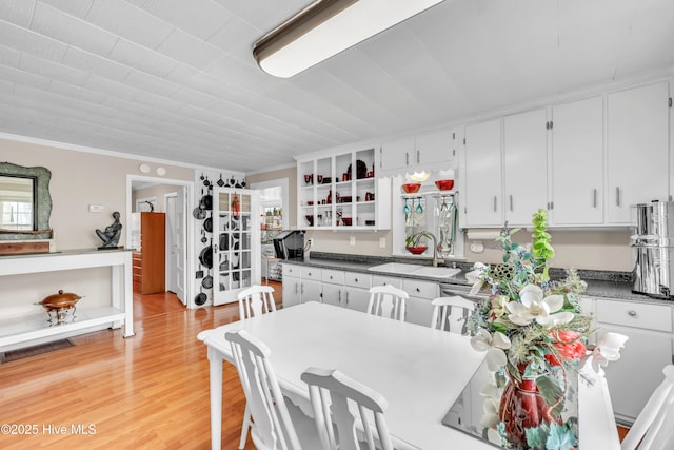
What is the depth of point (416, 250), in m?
3.389
